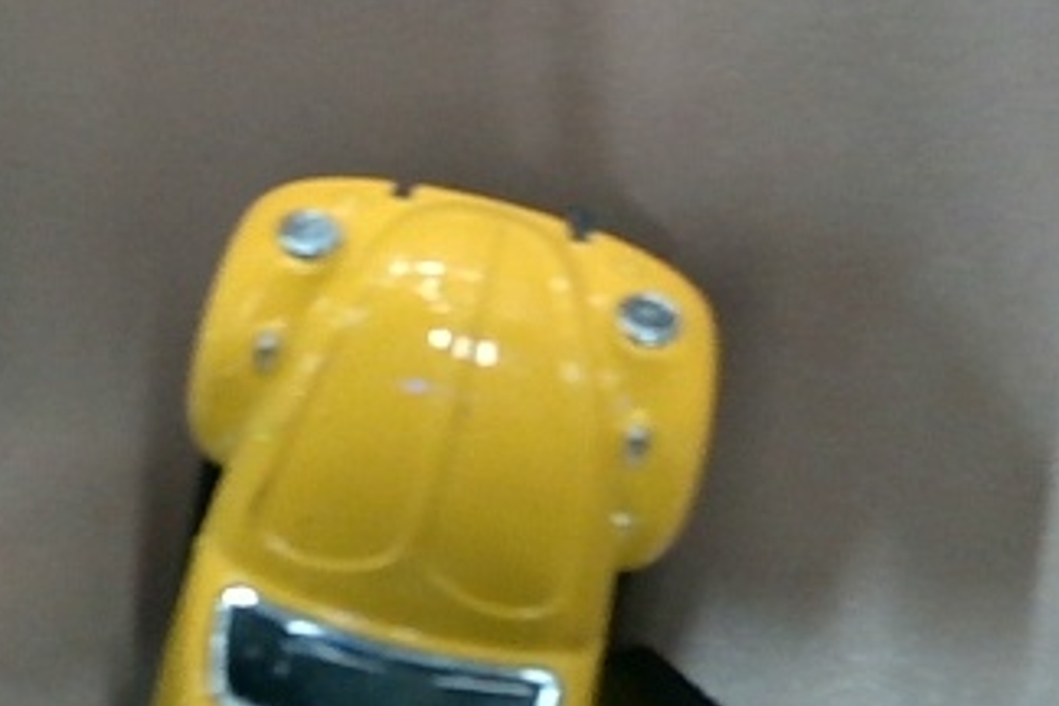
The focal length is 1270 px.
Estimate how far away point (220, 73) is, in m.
0.126
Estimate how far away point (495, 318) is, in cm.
11.1
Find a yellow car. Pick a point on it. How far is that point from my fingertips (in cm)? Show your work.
Where the fingertips would meet: at (294, 635), depth: about 16.4 cm
Yellow car: at (452, 390), depth: about 10.9 cm
Forward = object depth - fingertip depth = 10.9 - 16.4 = -5.5 cm
Right of the fingertips: about 1.7 cm
Down from the fingertips: about -4.1 cm
Straight-line distance = sqrt(forward^2 + right^2 + down^2) = sqrt((-5.5)^2 + 1.7^2 + (-4.1)^2) = 7.1 cm
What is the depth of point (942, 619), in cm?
12.7
